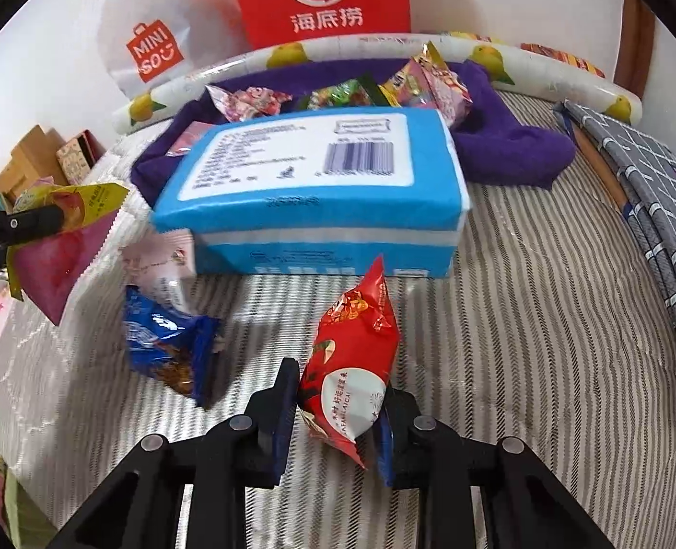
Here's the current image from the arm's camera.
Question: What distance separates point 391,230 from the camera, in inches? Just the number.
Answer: 5

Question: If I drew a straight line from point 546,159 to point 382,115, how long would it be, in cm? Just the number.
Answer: 12

